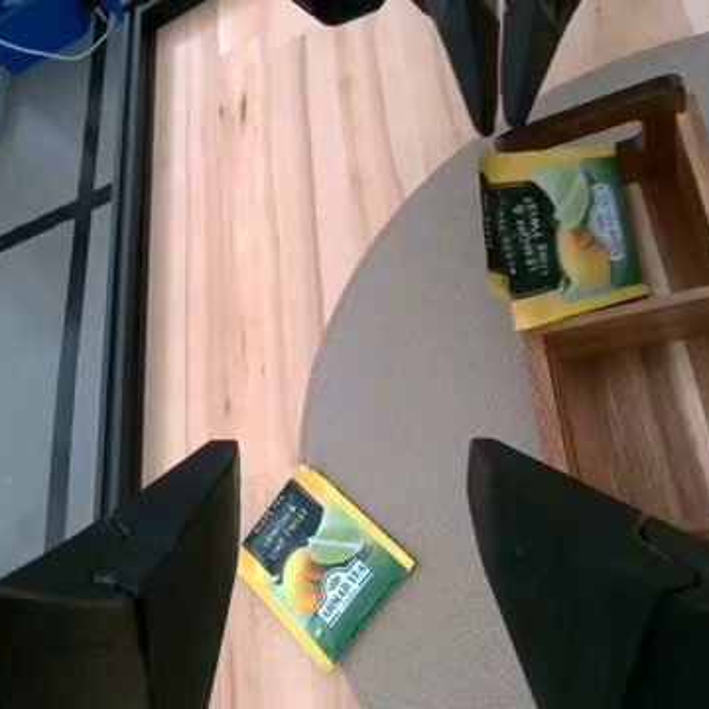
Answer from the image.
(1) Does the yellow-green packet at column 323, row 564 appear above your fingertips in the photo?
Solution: no
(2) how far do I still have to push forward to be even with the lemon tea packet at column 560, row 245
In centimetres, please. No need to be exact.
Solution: 15 cm
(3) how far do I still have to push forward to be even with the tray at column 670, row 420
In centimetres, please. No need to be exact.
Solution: 13 cm
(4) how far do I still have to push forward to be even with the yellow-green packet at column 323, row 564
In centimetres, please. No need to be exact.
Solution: 16 cm
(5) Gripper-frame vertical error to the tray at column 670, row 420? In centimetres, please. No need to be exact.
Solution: down: 5 cm
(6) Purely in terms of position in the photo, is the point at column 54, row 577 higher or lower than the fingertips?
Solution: lower
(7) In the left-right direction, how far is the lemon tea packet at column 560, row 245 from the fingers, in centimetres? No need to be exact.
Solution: right: 9 cm
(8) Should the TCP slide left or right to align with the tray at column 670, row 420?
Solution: right
